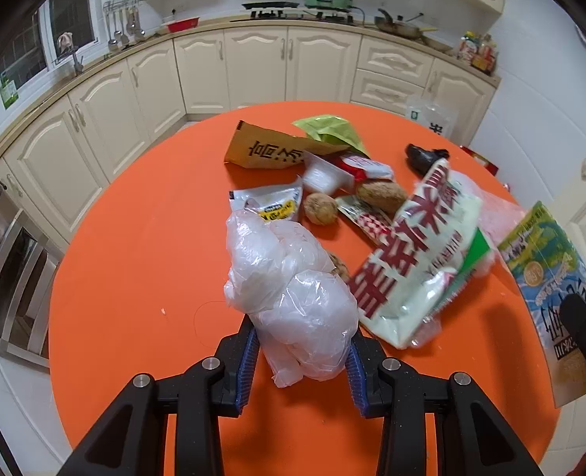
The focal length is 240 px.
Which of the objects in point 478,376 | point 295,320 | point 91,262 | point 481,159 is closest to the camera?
point 295,320

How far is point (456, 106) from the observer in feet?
3.576

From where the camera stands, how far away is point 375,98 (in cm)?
125.9

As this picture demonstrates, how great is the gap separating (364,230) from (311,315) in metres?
0.104

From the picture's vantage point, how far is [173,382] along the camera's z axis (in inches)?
2.67

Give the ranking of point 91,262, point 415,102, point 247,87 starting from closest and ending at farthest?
point 91,262, point 415,102, point 247,87

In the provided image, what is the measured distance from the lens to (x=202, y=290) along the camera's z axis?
0.153 m

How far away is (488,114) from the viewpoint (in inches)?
38.98

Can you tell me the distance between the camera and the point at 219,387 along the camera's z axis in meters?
0.067

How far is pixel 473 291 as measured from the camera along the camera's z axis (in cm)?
17.4

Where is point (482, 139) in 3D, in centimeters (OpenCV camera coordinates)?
(111.0, -61.7, 106.7)

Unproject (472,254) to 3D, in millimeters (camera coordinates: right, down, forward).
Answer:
(128, 9, 145)

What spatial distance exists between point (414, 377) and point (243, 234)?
87 millimetres

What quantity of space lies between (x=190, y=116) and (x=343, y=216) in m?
1.912

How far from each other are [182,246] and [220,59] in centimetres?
160.9

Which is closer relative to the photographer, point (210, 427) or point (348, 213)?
point (210, 427)

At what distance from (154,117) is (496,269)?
1.784m

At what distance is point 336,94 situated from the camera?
1.315m

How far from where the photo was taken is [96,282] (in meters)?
0.150

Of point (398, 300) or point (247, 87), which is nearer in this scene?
point (398, 300)

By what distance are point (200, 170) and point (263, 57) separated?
1415 mm

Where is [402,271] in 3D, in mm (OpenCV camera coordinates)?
(67, 20, 142)

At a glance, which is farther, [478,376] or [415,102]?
[415,102]
